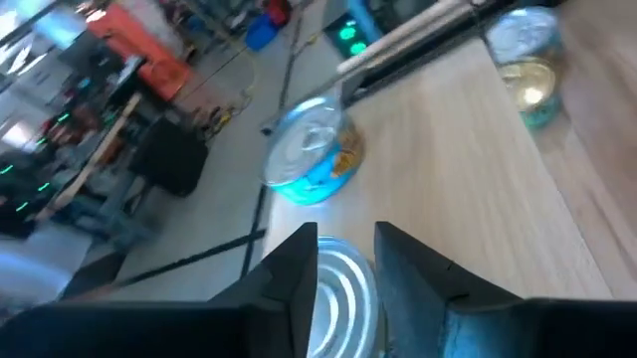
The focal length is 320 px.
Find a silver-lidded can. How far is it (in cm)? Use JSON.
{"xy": [345, 336], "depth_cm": 13.3}
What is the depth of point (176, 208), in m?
3.04
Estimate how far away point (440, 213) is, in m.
0.17
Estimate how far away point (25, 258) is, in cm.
327.6
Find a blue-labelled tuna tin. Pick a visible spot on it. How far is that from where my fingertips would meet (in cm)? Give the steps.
Where the fingertips would meet: pixel (350, 238), depth ≈ 11.0 cm
Blue-labelled tuna tin: pixel (315, 155), depth ≈ 22.1 cm
Forward = object depth − fingertip depth = 22.1 − 11.0 = 11.1 cm
Right of the fingertips ≈ -1.4 cm
Down from the fingertips ≈ -3.7 cm
Distance = √(forward² + right² + down²) = √(11.1² + (-1.4)² + (-3.7)²) = 11.8 cm
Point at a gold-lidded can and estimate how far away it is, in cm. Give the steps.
Pixel: (530, 76)
Edge pixels: (521, 60), (551, 119)
Size in the image = √((551 − 521)² + (119 − 60)²) = 66 px
True size ≈ 7.0 cm
Depth = focal length × true size ÷ size in the image = 320 × 7.0 ÷ 66 = 33.9 cm
